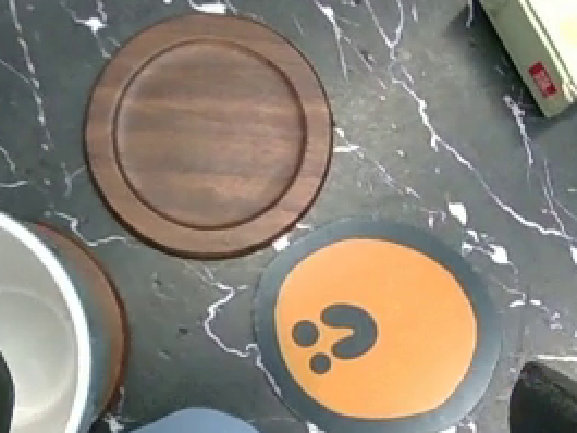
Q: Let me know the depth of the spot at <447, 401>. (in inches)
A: 12.2 inches.
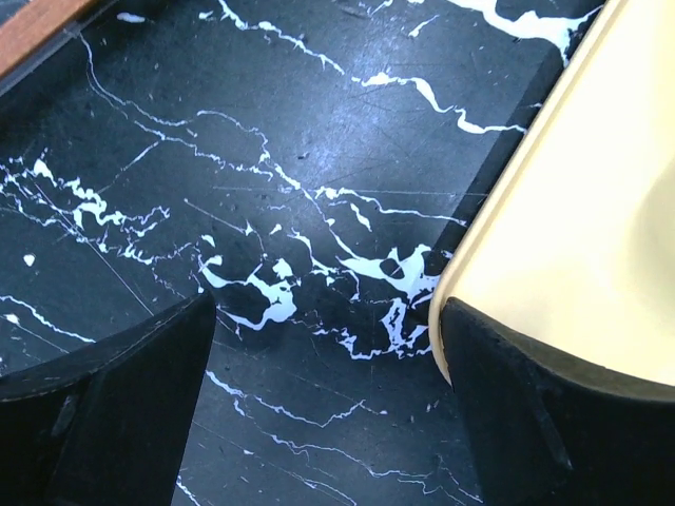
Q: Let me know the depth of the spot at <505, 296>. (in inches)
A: 5.9 inches.
